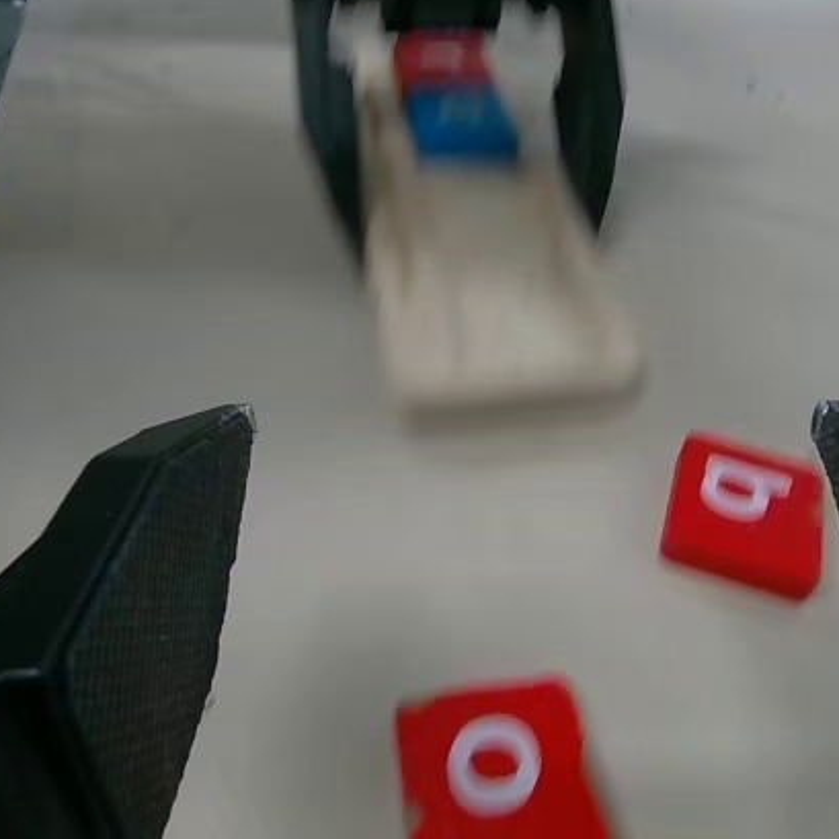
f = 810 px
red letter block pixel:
(442, 60)
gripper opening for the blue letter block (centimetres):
3
